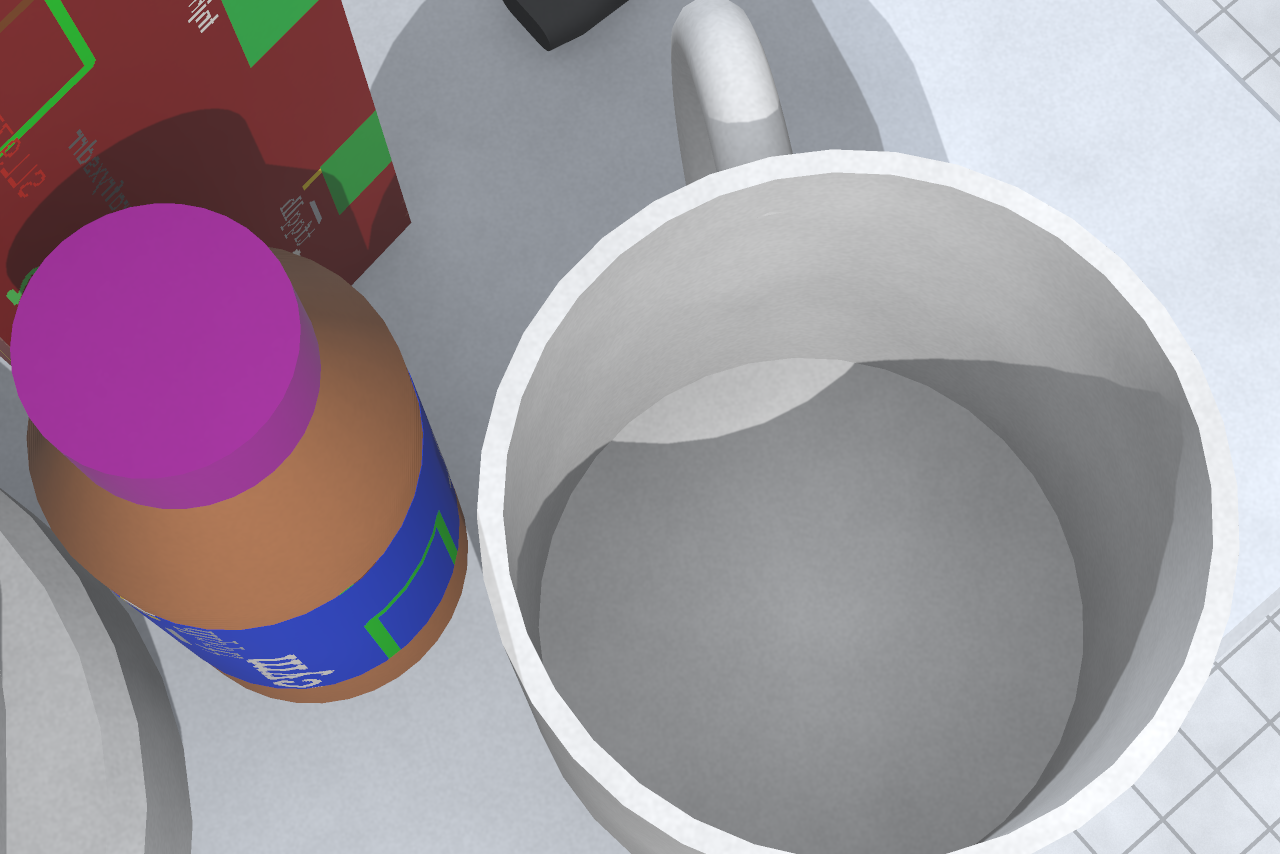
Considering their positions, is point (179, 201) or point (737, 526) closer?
point (179, 201)

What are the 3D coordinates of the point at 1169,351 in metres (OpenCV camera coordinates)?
(0.062, -0.009, 0.233)

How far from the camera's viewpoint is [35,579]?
26.9cm

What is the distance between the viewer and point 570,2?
32.1 cm

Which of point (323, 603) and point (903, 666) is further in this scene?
point (903, 666)

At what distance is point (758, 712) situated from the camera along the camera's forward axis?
294 mm

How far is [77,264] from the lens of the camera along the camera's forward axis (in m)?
0.21

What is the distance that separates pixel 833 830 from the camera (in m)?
0.29

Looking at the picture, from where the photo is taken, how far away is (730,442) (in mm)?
306

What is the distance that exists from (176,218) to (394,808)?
116mm

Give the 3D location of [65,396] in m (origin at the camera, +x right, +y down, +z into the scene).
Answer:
(-0.059, -0.003, 0.204)

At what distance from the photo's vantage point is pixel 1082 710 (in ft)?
0.93

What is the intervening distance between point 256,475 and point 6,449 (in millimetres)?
113

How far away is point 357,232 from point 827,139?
0.257ft

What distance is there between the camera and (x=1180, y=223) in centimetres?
31.9

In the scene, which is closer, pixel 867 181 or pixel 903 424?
pixel 867 181

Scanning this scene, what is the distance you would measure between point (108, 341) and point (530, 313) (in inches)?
4.59

